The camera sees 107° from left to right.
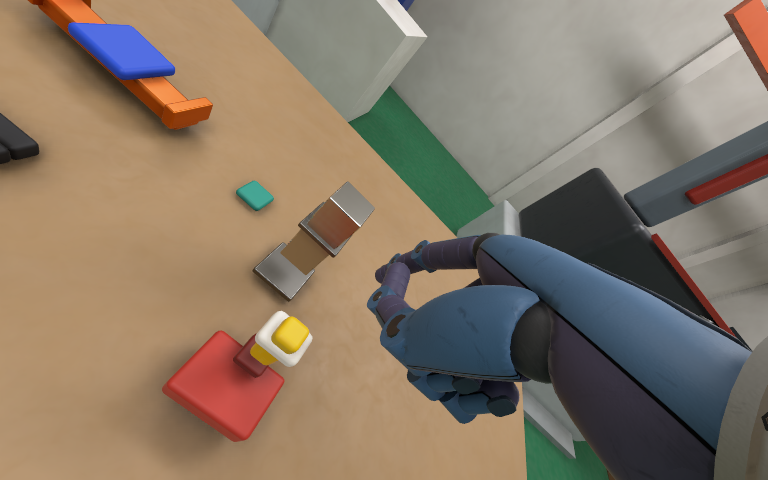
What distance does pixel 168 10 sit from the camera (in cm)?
60.8

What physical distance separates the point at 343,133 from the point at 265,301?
0.562 meters

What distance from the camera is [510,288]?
88mm

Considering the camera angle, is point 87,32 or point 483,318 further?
point 87,32

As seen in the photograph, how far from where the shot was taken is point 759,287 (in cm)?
348.8

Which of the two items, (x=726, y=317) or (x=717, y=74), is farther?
(x=726, y=317)

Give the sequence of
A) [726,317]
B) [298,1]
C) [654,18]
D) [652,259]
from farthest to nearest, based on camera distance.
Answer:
[726,317], [654,18], [298,1], [652,259]

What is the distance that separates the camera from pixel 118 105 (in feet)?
1.430

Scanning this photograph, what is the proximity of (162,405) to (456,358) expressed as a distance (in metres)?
0.365

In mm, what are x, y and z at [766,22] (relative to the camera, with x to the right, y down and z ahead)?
(2736, -1556, 2033)

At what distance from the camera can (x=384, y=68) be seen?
2047 mm

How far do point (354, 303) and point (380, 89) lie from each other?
2.421m

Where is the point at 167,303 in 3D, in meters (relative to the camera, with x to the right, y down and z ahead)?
(-0.268, 0.079, 0.352)

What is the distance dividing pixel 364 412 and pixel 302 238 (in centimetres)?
29.2

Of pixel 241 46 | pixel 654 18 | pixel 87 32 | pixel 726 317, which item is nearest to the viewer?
pixel 87 32

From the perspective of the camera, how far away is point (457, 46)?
10.506 feet

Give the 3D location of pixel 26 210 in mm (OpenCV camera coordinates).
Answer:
(-392, -32, 312)

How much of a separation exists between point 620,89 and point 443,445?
153.35 inches

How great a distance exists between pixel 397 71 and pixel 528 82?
5.497 ft

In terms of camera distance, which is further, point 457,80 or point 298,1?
point 457,80

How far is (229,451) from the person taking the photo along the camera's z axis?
0.321 metres

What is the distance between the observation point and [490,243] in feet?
0.391

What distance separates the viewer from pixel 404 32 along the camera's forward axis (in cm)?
185.8
